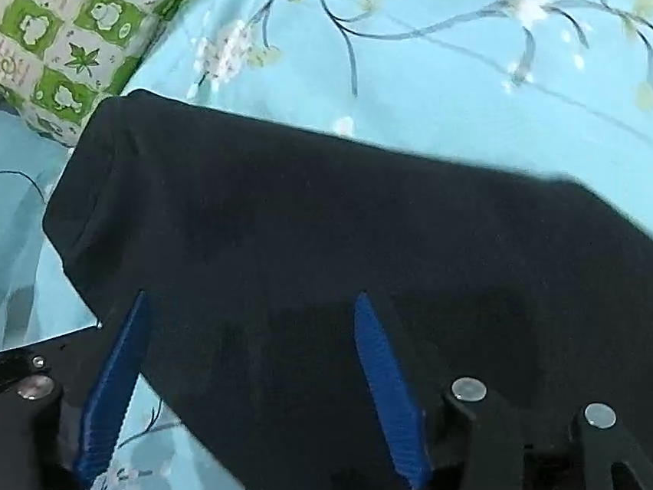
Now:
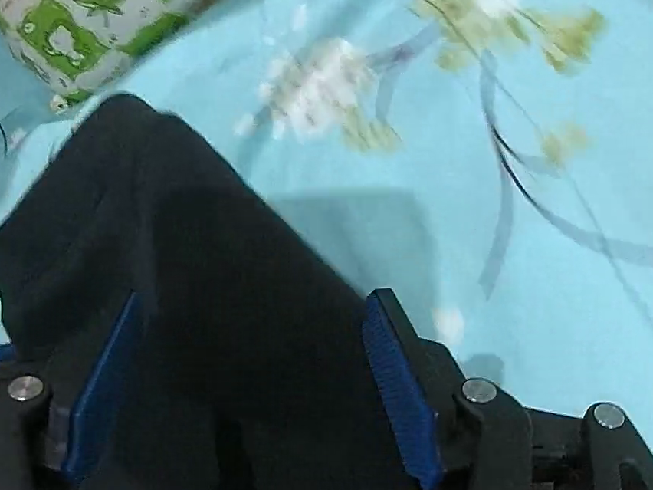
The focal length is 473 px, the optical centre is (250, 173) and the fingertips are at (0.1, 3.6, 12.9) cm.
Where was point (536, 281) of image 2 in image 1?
[384, 73]
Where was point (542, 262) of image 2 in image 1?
[383, 61]
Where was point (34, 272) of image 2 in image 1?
[82, 227]
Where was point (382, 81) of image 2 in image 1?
[262, 26]
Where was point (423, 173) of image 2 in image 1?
[298, 58]
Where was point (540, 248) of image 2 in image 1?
[378, 54]
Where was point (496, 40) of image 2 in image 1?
out of view
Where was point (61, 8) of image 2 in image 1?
[58, 73]
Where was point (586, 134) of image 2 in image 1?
out of view
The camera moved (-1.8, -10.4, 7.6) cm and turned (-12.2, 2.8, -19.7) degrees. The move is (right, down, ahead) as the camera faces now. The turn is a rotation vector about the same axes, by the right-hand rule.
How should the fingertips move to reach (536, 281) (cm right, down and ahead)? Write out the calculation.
Same point in image 1: (384, 73)
Lens distortion: too large to triangulate
Depth ≈ 13.0 cm
Right of the camera ≈ 9.2 cm
Down from the camera ≈ 3.5 cm
Offset = (right, down, depth) - fingertips = (9.2, 3.5, 13.0) - (0.1, 3.6, 12.9) = (9.1, -0.1, 0.1) cm
Between the fingers? no
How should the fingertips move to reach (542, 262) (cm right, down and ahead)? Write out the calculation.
Same point in image 1: (383, 61)
Lens distortion: too large to triangulate
Depth ≈ 13.1 cm
Right of the camera ≈ 9.5 cm
Down from the camera ≈ 2.9 cm
Offset = (right, down, depth) - fingertips = (9.5, 2.9, 13.1) - (0.1, 3.6, 12.9) = (9.4, -0.7, 0.2) cm
Between the fingers? no
